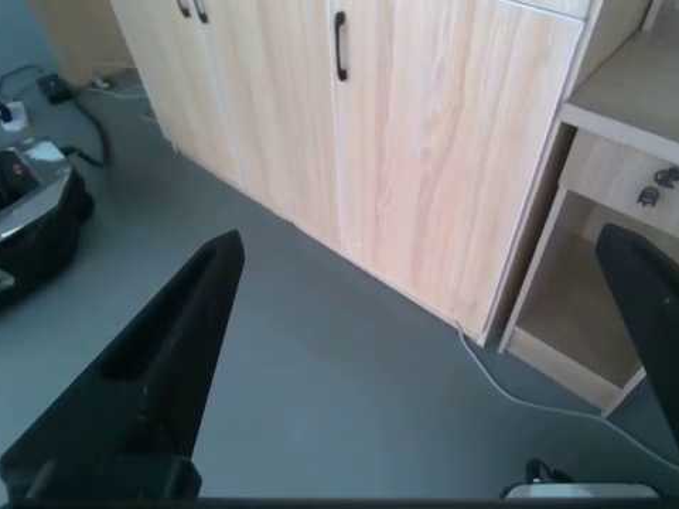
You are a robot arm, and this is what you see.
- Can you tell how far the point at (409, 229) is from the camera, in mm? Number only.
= 1024
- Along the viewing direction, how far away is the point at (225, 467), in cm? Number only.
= 99.8
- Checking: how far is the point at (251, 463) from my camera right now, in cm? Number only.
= 100.1
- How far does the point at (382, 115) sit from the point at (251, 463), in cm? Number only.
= 76.4
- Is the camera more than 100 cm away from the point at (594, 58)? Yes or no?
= no
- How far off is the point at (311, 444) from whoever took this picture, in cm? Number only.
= 101.8
